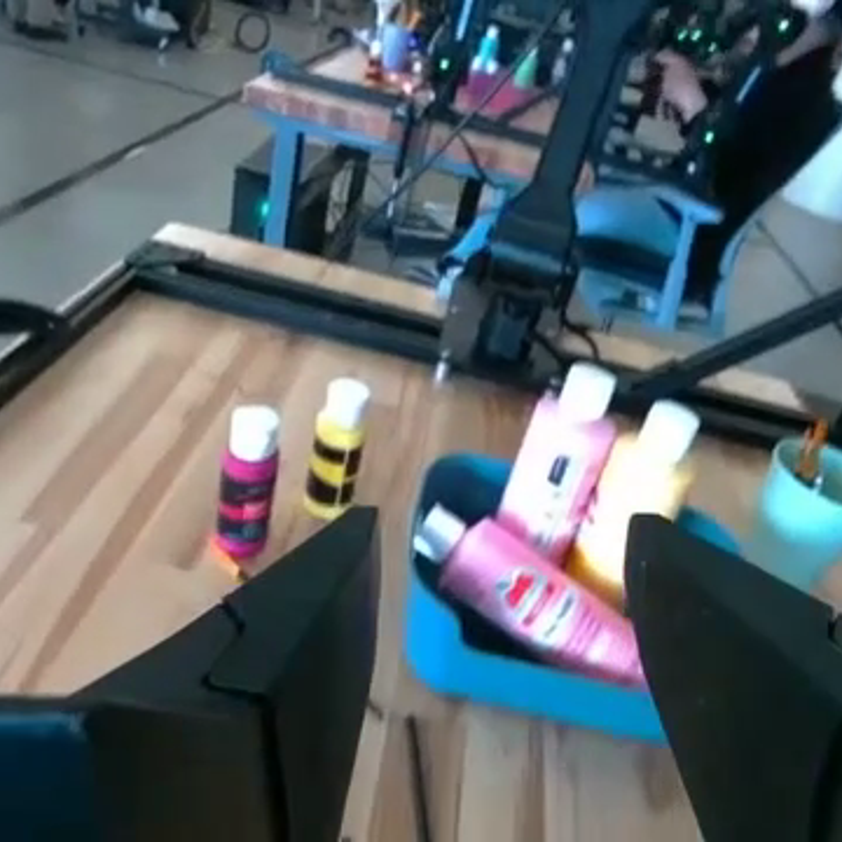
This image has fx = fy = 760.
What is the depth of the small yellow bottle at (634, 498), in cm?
41.7
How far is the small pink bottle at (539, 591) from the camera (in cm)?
42.3
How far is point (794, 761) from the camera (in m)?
0.065
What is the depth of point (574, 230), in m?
0.678
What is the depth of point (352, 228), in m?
2.757
